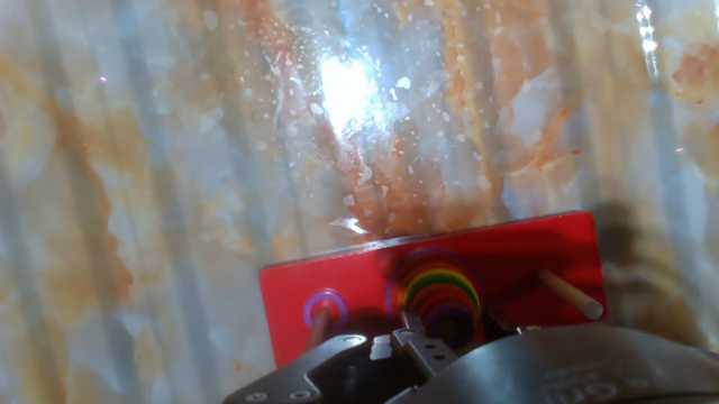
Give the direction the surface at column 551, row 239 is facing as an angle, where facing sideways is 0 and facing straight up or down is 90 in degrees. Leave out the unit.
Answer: 88
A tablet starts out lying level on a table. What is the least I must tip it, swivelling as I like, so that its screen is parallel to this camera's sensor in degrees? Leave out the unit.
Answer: 5
